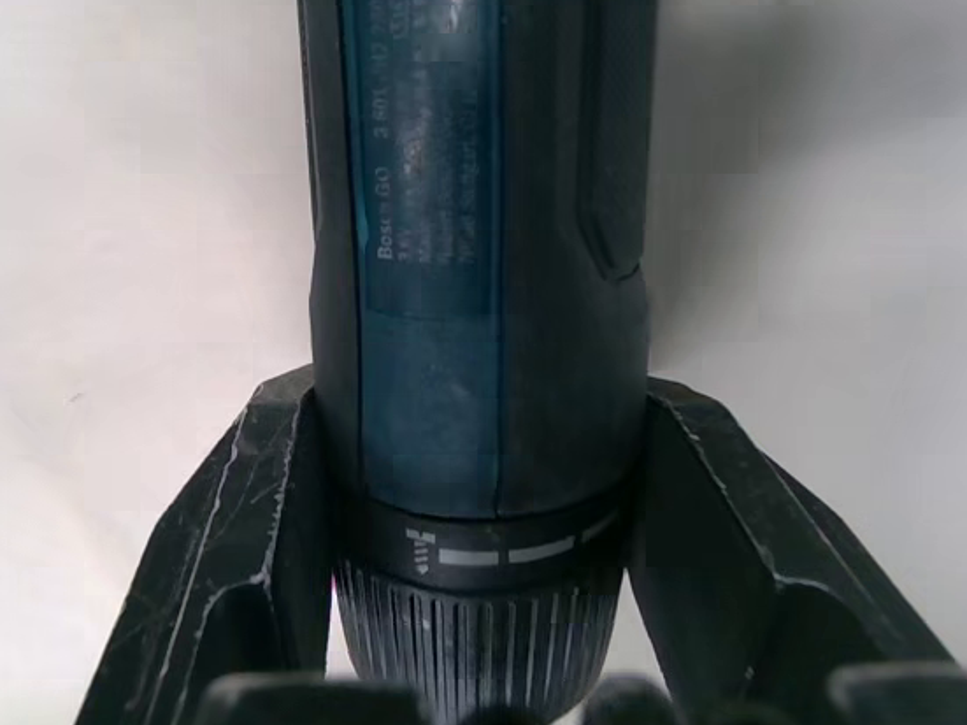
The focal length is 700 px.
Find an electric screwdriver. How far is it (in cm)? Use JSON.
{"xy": [478, 25], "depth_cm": 5.6}
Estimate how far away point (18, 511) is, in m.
0.116
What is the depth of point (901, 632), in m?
0.055
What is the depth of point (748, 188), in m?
0.090
